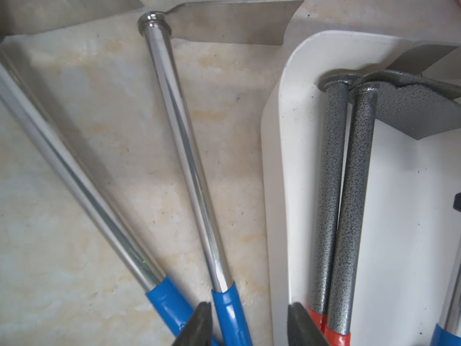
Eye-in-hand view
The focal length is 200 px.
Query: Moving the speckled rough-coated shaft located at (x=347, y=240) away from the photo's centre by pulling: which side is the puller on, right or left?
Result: Right
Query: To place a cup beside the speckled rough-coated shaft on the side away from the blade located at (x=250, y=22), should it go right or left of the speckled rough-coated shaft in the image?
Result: Right
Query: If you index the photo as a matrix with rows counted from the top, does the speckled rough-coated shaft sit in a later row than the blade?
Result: Yes
